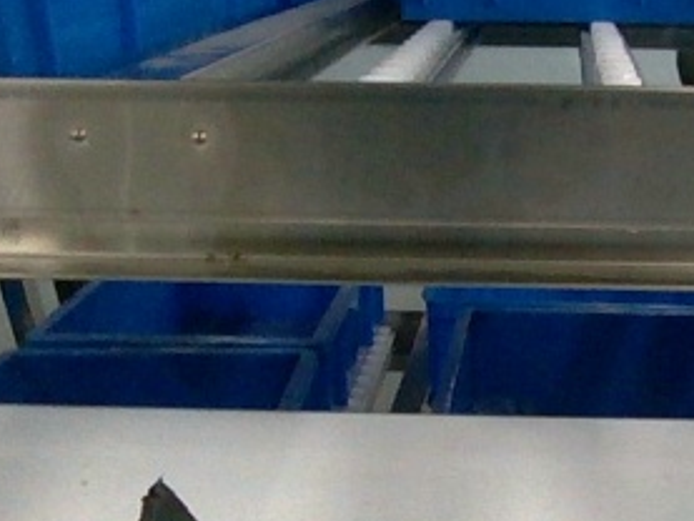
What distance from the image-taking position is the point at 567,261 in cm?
49.1

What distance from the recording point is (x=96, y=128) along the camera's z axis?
1.659ft

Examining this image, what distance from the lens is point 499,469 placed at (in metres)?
0.504

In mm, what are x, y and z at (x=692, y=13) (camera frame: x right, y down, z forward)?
(310, -225, 891)

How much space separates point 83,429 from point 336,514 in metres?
0.160

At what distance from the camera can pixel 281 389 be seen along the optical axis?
1095 millimetres

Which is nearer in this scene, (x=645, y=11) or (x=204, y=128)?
(x=204, y=128)

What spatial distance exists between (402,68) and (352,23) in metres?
0.170

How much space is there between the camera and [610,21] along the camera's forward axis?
90.7 cm

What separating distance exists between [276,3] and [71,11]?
360mm

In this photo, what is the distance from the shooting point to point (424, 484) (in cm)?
50.0

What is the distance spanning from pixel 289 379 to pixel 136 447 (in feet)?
1.785

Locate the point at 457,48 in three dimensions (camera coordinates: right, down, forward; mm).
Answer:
(96, -182, 884)

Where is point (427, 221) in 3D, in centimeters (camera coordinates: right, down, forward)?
(3.9, -1.9, 49.7)

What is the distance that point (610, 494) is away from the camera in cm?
47.7

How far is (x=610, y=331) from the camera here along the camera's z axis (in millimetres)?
1139

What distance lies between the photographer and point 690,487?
47.6cm

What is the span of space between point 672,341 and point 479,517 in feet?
2.384

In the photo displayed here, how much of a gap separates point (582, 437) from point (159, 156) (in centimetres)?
25.2
